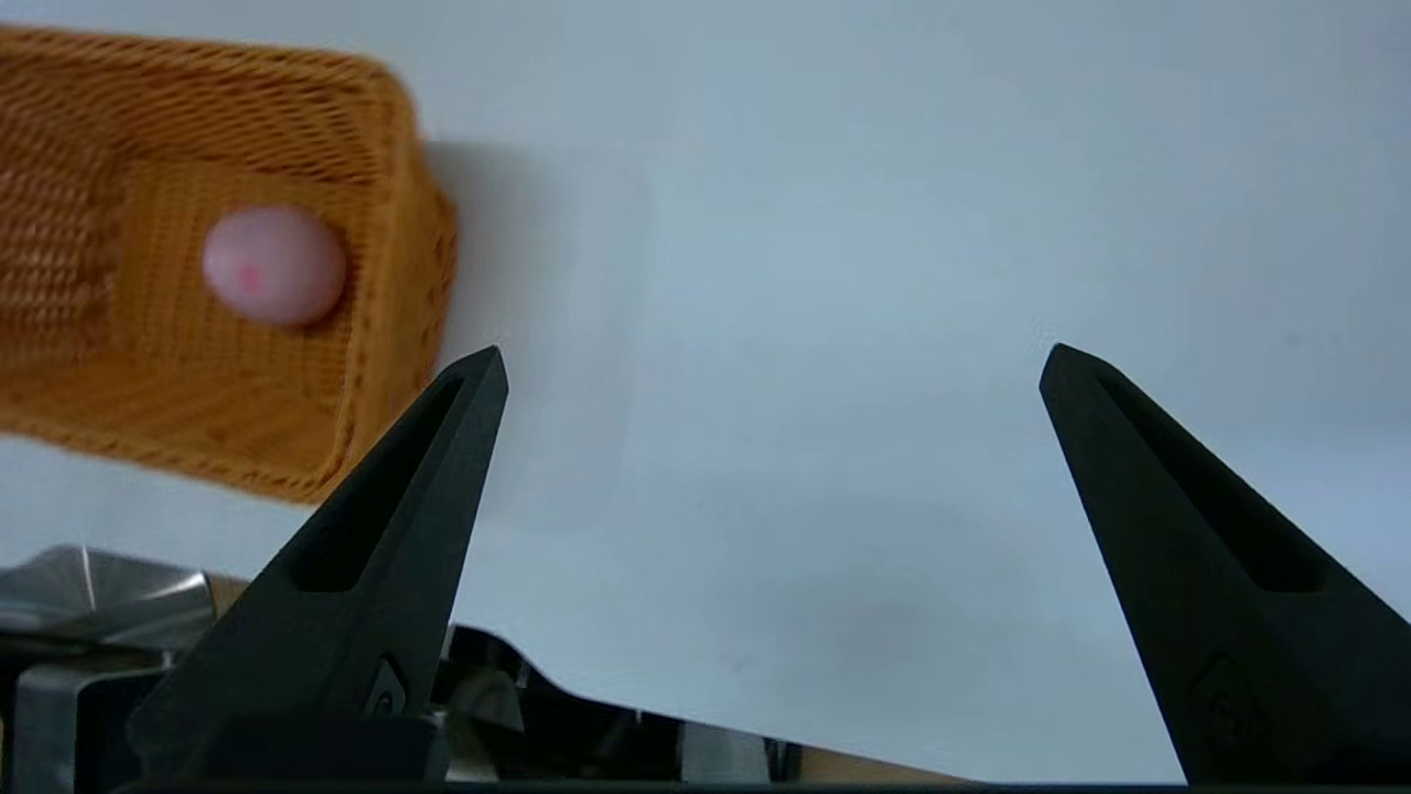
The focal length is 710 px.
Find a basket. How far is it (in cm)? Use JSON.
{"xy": [163, 130], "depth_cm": 39.1}
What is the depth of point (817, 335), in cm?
34.5
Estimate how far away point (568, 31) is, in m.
0.382
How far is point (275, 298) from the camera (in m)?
0.364
